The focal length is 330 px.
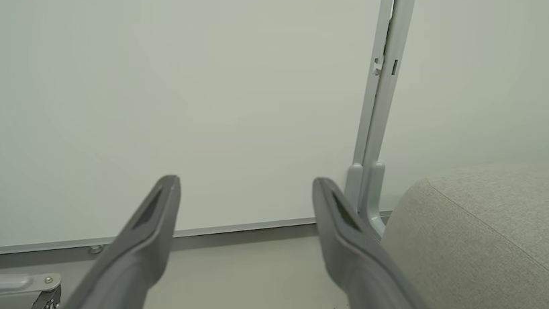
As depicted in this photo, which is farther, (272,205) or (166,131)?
(272,205)

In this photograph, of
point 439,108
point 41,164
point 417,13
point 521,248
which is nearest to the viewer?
point 521,248

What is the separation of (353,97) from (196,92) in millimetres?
369

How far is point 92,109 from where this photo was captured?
25.02 inches

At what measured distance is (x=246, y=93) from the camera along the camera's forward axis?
2.380 ft

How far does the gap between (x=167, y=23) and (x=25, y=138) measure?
37.1cm

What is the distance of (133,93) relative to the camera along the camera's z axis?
650 millimetres

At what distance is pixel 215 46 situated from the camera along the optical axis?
2.188 feet

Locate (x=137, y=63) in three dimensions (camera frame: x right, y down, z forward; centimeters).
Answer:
(-26.9, -18.0, 63.1)

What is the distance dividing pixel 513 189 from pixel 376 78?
0.38 m

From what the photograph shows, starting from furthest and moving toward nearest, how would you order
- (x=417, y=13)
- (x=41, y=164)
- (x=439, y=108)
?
1. (x=439, y=108)
2. (x=417, y=13)
3. (x=41, y=164)

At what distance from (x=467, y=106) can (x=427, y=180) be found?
397 mm

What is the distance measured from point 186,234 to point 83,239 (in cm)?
25.0

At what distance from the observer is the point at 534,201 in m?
0.51

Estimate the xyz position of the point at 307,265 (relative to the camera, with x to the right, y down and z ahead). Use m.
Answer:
(0.083, 0.285, 0.847)

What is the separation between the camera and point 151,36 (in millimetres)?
621

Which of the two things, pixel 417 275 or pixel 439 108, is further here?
pixel 439 108

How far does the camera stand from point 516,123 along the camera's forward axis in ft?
3.24

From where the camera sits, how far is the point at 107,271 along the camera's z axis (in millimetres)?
66

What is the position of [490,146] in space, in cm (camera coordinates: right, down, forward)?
(61.1, -2.1, 99.8)

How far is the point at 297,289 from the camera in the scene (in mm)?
770

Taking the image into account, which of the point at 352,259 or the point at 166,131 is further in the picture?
the point at 166,131

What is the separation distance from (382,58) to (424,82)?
0.14 meters
